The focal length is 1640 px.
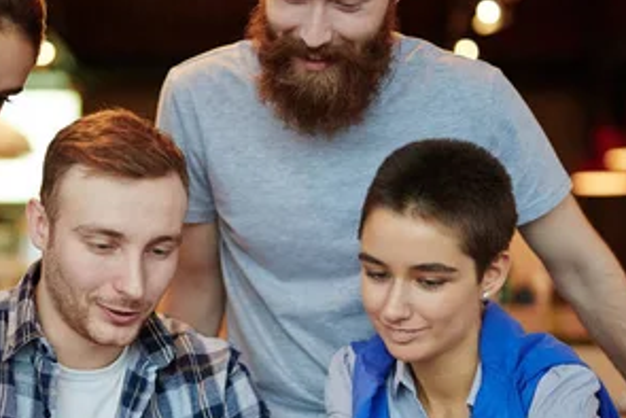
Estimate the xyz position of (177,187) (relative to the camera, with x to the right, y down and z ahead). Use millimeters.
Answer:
(-184, -29, 2215)

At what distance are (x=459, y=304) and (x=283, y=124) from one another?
543 millimetres

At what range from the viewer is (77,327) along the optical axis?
2.20m

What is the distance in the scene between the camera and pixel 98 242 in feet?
7.10

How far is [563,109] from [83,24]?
4732mm

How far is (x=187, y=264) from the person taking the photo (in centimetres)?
280

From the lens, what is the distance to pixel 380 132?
8.64 feet

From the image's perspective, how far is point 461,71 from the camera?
8.74 feet

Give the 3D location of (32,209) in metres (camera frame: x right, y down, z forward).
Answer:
(-0.39, 0.00, 2.28)

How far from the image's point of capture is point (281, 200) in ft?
8.59

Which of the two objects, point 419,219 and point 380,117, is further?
point 380,117

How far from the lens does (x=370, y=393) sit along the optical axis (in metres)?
2.29

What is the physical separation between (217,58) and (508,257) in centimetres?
68

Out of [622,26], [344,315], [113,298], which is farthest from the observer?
[622,26]

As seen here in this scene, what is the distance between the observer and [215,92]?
270 cm

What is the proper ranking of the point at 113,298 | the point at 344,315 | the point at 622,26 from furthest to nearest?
the point at 622,26
the point at 344,315
the point at 113,298

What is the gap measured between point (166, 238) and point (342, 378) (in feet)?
1.20

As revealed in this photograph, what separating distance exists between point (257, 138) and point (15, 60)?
45 cm

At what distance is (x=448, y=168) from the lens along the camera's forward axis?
227 cm

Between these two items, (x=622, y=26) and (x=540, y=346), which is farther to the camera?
(x=622, y=26)

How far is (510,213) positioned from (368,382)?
0.31 meters

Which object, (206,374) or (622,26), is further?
(622,26)

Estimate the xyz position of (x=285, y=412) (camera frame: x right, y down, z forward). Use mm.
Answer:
(-44, 327, 2617)
